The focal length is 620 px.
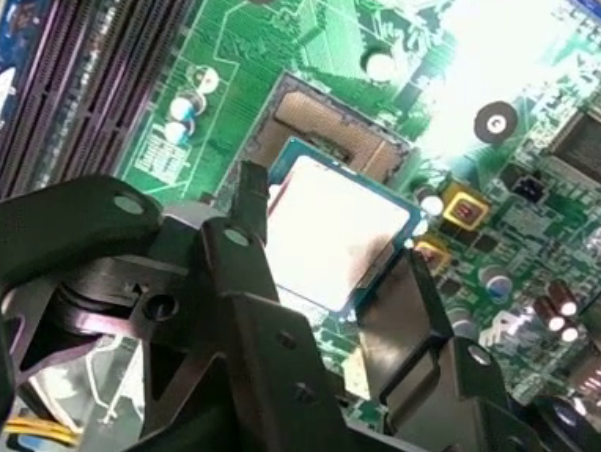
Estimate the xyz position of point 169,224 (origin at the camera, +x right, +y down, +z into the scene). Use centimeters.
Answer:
(-2.5, 0.0, 11.6)

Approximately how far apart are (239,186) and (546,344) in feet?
0.446

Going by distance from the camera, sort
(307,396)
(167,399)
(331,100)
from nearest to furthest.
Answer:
(307,396) → (167,399) → (331,100)

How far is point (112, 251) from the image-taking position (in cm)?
9.9

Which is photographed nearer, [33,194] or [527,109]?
[33,194]

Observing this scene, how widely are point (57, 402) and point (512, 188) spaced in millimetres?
169

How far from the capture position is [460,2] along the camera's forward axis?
0.541 ft

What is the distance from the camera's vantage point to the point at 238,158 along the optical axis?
0.598 feet

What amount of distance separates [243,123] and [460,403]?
0.104 m

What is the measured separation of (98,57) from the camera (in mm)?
166

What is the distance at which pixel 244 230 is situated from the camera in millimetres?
116

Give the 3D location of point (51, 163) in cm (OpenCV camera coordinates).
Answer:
(-7.2, -1.8, 17.9)

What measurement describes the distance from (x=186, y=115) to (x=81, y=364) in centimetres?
11.4

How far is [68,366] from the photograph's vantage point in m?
0.229

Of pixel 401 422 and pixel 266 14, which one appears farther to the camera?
pixel 266 14

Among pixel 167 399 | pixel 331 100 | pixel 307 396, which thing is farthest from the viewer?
pixel 331 100

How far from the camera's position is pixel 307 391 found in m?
0.078

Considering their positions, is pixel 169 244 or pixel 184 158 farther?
pixel 184 158

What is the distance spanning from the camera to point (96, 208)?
100 millimetres

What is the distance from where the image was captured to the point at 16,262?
0.081 meters

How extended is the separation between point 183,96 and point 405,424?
0.106 m

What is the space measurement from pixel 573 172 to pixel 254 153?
0.093 meters

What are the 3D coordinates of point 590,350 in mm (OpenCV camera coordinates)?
(99, 42, 212)
